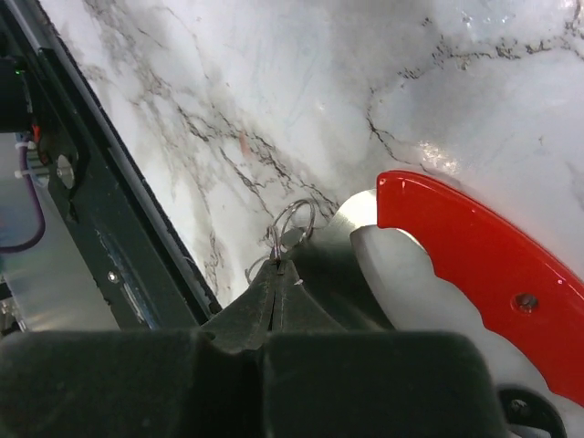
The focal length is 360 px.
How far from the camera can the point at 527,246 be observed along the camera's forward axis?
104 millimetres

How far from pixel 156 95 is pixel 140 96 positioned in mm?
19

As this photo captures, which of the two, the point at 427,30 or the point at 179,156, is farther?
the point at 179,156

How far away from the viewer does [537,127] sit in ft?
0.329

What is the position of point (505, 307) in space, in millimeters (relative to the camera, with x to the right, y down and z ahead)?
(67, 28, 114)

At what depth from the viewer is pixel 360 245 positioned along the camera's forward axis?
0.480 feet

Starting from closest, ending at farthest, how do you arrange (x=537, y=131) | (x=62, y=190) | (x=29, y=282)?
(x=537, y=131), (x=62, y=190), (x=29, y=282)

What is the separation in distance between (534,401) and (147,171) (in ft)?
0.774

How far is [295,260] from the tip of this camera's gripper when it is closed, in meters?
0.019

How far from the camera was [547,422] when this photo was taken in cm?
11.5

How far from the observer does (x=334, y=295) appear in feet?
0.519

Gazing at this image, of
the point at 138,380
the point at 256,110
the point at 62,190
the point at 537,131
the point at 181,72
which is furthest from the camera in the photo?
the point at 62,190

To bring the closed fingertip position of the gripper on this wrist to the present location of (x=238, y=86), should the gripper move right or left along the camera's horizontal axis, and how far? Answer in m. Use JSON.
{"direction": "left", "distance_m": 0.020}

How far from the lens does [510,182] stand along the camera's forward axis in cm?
10.8

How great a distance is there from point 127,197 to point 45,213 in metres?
0.200

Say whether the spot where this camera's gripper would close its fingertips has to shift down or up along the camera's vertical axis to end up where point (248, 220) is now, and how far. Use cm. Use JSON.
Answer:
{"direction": "up", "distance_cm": 2.0}

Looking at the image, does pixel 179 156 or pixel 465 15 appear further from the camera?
pixel 179 156

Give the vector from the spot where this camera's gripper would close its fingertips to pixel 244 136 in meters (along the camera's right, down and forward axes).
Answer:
(-0.019, -0.061, 0.026)

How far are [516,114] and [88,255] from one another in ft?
1.176

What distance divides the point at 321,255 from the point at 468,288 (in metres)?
0.060

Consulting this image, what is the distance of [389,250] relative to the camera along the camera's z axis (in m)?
0.139

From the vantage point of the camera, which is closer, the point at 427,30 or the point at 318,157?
the point at 427,30

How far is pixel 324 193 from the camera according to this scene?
0.153 m

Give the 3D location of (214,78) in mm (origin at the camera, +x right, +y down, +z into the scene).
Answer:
(-40, -71, 178)

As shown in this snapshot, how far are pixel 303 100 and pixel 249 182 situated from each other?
0.169 feet

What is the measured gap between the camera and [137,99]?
8.94 inches

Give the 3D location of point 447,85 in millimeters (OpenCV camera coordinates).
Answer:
(48, -43, 112)
